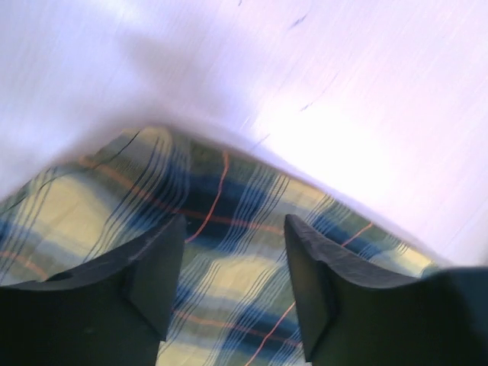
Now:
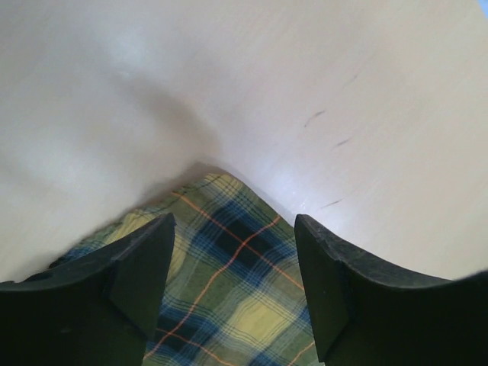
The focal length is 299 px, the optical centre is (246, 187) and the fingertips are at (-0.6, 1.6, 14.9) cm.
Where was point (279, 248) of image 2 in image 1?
[245, 197]
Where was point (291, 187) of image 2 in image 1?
[240, 98]
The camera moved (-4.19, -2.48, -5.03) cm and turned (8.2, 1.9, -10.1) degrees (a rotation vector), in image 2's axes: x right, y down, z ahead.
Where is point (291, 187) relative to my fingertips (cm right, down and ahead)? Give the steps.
Match in image 1: (240, 98)
Lens distortion: small
Corrected for the turn = (240, 98) rotated by (-8.2, -1.9, 10.1) degrees = (242, 142)
Parallax in x = 242 - 291 = -49 px
Pixels from centre = 242 - 246 = -4 px
Depth = (focal length × move right - pixels from centre × move ahead) / parallax = (299 × (-4.19) - (-4) × (-5.03)) / (-49) = (-1252.81 - 20.12) / (-49) = -1272.93 / (-49) = 26.0 cm
Right of the camera = (x - centre x) × depth / focal length = (291 - 246) × 26.0 / 299 = 3.9 cm
Down from the camera = (y - centre y) × depth / focal length = (187 - 187) × 26.0 / 299 = 0.0 cm
Offset = (right, down, depth) - fingertips = (3.9, 0.0, 26.0) - (-0.6, 1.6, 14.9) = (4.5, -1.6, 11.1) cm
If I closed now, would that point be between the fingertips? no
